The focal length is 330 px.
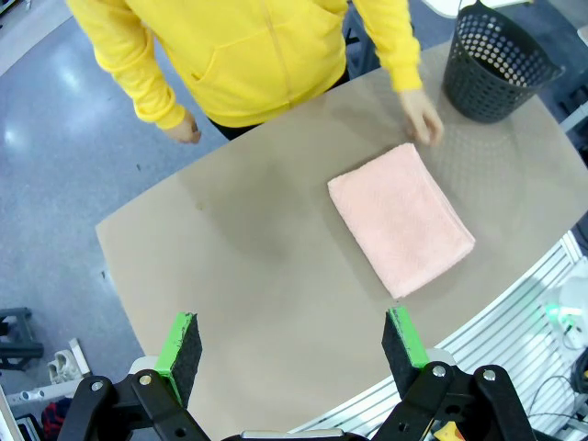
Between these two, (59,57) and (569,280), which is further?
(59,57)

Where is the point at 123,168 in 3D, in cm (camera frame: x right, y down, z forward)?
(-96.0, -32.5, 170.3)

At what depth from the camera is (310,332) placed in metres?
0.621

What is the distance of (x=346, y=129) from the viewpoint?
2.345ft

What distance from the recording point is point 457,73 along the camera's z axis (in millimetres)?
619

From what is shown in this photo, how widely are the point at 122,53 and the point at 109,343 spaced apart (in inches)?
58.94

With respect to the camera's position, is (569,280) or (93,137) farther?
(93,137)

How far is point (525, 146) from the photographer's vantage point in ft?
2.246

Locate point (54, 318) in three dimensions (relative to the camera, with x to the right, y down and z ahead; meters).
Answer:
(-1.376, 0.532, 1.526)

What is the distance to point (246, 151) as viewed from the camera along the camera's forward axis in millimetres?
715

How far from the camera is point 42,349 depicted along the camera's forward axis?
1.476m

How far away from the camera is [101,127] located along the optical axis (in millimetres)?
1787

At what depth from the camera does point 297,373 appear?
604 millimetres

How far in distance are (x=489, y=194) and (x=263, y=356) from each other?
59.8 cm

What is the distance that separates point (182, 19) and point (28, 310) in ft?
6.567

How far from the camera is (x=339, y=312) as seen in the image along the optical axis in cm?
62.6

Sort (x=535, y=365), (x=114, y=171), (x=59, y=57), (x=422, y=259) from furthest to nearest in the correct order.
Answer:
(x=59, y=57) → (x=114, y=171) → (x=535, y=365) → (x=422, y=259)

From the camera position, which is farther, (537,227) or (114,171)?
(114,171)

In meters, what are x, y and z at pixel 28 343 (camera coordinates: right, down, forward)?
(-1.534, 0.677, 1.404)

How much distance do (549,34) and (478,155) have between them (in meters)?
2.442

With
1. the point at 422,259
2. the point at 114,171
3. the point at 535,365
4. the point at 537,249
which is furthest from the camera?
the point at 114,171

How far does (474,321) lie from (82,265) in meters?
1.838

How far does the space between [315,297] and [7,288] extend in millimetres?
2151
